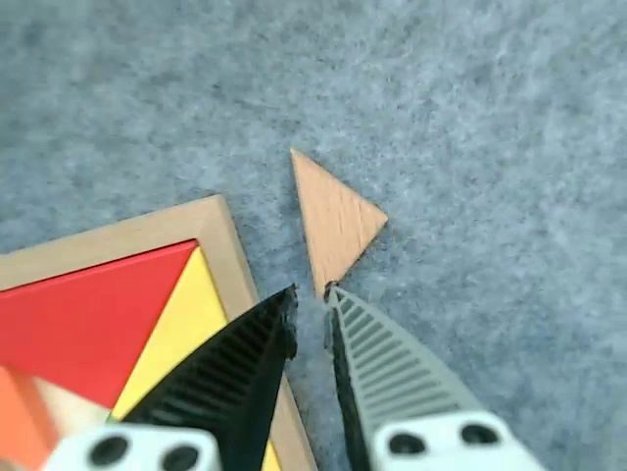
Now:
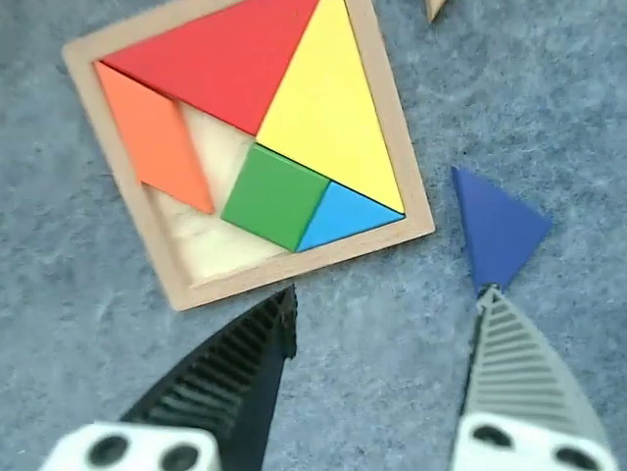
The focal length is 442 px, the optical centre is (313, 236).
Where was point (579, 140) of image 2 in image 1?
hidden
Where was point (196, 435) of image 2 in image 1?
on the gripper
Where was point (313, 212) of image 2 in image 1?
out of view
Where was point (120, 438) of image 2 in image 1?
on the gripper
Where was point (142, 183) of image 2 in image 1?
out of view
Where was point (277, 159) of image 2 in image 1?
hidden
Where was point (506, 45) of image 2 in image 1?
[412, 324]
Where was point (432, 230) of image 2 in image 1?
out of view
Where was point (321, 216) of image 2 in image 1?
out of view
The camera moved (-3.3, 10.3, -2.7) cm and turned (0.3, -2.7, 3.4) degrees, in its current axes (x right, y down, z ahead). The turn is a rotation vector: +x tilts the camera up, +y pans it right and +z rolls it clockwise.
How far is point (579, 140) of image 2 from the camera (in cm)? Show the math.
Match in image 1: hidden, so can't triangulate
Depth ≈ 18.2 cm
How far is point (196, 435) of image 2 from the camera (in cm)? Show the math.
Match in image 1: it moves with the camera, so can't triangulate
Depth ≈ 7.6 cm
